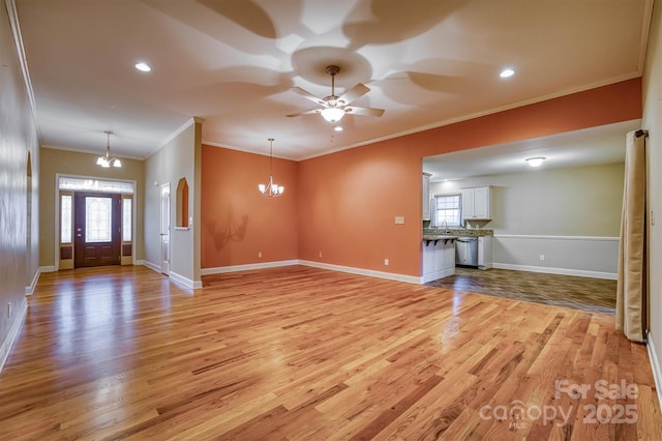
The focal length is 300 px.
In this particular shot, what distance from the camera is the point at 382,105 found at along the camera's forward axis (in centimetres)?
456

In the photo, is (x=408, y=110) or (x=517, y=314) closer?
(x=517, y=314)

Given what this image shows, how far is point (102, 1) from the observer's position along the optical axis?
95.7 inches

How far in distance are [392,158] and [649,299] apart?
14.0 ft

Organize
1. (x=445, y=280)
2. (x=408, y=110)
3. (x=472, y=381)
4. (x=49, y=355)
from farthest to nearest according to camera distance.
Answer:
(x=445, y=280), (x=408, y=110), (x=49, y=355), (x=472, y=381)

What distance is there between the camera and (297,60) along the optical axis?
330 cm

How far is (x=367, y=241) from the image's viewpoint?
6676mm

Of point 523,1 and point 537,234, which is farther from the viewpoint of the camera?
point 537,234

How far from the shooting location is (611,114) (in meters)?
3.71

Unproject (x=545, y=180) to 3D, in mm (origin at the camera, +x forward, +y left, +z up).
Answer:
(7586, -5437, 1009)

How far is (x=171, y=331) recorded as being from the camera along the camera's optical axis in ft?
10.6

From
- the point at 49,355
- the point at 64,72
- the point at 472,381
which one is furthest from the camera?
the point at 64,72

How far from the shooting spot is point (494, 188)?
333 inches

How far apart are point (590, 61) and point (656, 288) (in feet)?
8.17

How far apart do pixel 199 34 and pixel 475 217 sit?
26.6 ft

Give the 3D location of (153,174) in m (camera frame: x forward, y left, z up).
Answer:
(7.56, 4.48, 1.16)

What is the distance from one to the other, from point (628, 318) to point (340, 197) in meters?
5.33

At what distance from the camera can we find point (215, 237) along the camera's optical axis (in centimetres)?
694

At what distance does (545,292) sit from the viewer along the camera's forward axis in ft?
16.9

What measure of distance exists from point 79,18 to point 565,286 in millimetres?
7912

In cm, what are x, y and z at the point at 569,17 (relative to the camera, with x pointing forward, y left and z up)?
(262, -208, 178)

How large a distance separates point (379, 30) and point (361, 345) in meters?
2.98

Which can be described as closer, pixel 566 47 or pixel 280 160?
pixel 566 47
